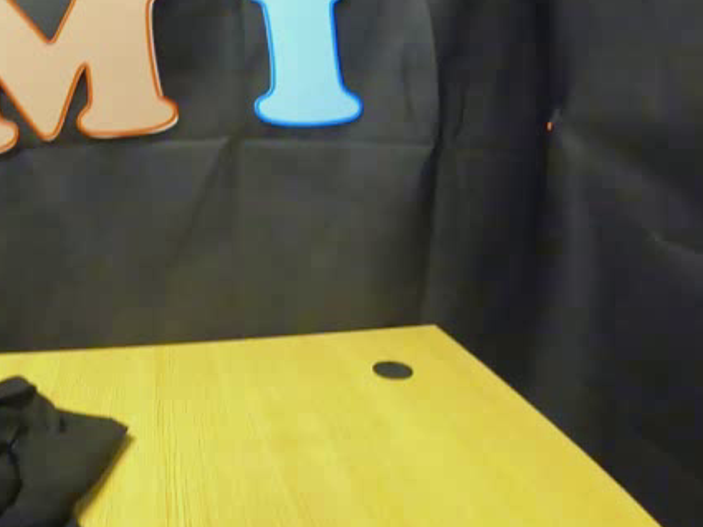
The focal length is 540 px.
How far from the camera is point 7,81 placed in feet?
2.19

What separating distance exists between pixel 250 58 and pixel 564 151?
1.928 feet

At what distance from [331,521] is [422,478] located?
106mm

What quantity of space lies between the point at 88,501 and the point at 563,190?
970 millimetres

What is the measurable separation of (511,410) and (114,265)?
0.62 meters

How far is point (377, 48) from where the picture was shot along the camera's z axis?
2.741ft

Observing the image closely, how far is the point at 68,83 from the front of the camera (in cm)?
70.7

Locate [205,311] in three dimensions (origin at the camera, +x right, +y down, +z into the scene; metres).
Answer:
(-0.234, 0.086, 0.860)

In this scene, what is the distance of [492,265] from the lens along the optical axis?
1.00 m

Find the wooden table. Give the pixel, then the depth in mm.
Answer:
(364, 504), 418 mm

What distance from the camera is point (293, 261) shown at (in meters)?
0.88

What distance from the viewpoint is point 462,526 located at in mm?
389

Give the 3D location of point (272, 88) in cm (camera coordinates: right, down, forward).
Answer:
(-10.1, -31.2, 81.5)

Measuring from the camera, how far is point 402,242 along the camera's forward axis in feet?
3.04

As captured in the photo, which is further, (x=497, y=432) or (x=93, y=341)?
(x=93, y=341)

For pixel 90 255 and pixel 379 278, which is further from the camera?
pixel 379 278

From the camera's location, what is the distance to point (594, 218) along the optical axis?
0.95 metres

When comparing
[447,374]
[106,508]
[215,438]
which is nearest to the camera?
[106,508]
